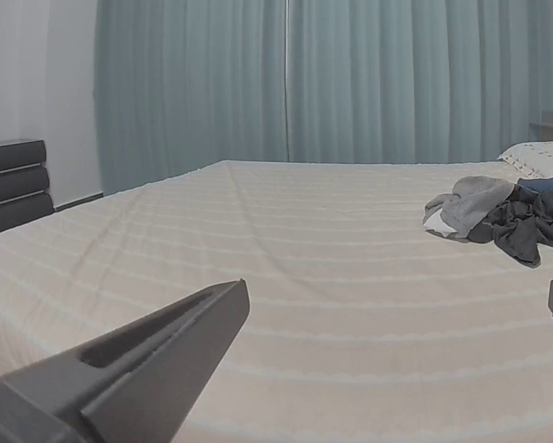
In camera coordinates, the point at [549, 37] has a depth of 1.212 m.
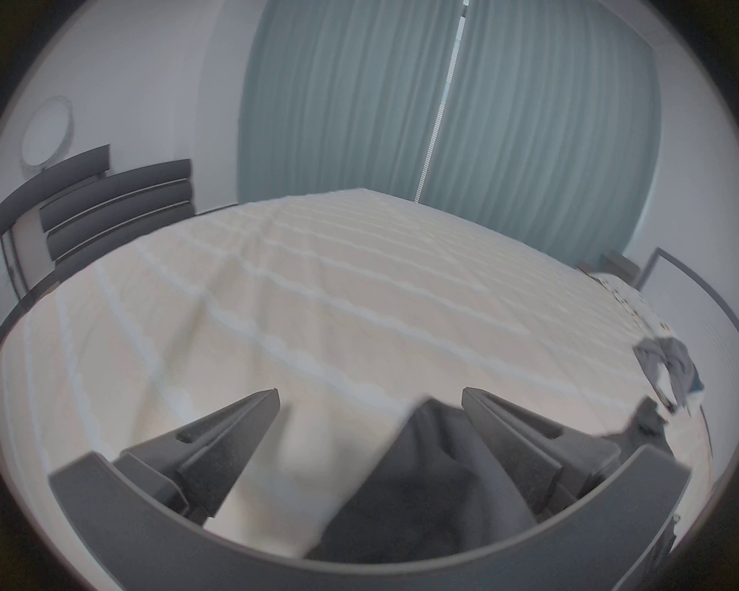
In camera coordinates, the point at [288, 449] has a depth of 0.088 m.
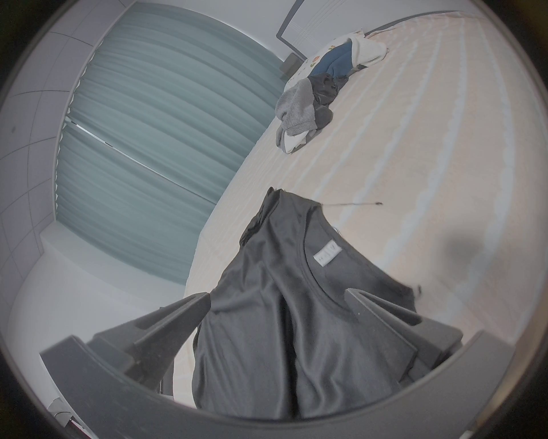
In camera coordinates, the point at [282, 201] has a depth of 0.313 m.
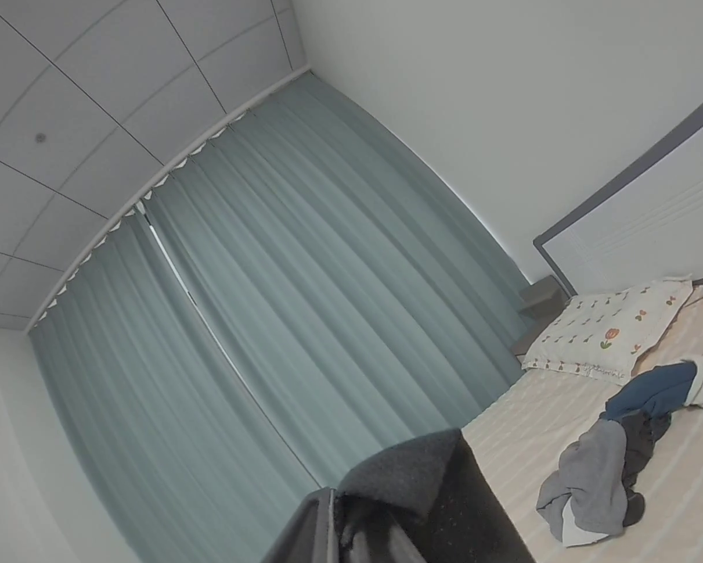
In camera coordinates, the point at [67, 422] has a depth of 1.582 m.
